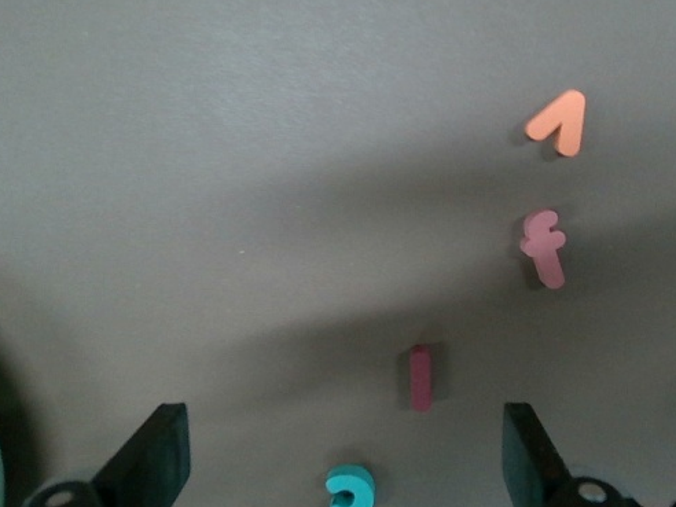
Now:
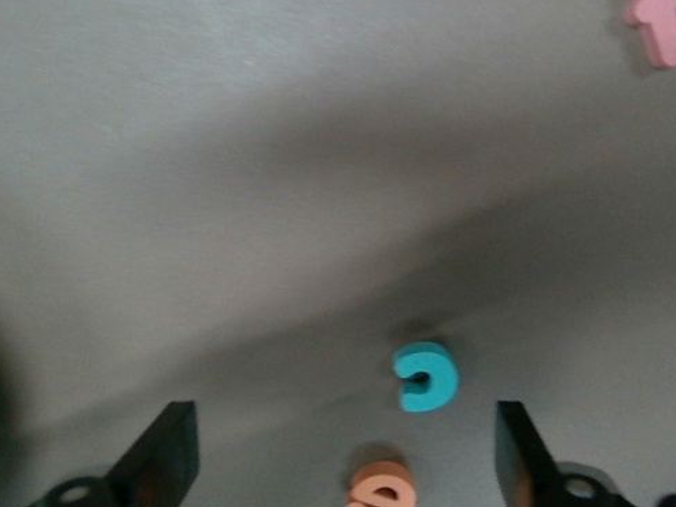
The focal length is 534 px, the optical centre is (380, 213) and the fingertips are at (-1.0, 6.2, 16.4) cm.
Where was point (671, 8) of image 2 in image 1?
[551, 249]
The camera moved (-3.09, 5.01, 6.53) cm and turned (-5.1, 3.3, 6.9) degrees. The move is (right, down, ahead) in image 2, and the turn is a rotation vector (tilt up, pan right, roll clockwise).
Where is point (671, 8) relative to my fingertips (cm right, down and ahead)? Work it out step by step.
Same point in image 1: (551, 249)
Lens distortion: small
Corrected for the turn = (551, 249) rotated by (5.1, -3.3, -6.9) degrees = (518, 183)
Shift in y = 183 - 8 = 175 px
Pixels from centre = 183 - 213 = -30 px
Depth = (focal length * move down - pixels from centre * move ahead) / shift = (534 * 5.01 - (-30) * 6.53) / 175 = (2675.34 - (-195.9)) / 175 = 2871.24 / 175 = 16.4 cm
Right of the camera = (x - centre x) * depth / focal length = (671 - 380) * 16.4 / 534 = 8.9 cm
Down from the camera = (y - centre y) * depth / focal length = (8 - 213) * 16.4 / 534 = -6.3 cm
Offset = (right, down, depth) - fingertips = (8.9, -6.3, 16.4) - (-1.0, 6.2, 16.4) = (9.9, -12.5, 0.0) cm
Would the fingertips close on that exact spot? no
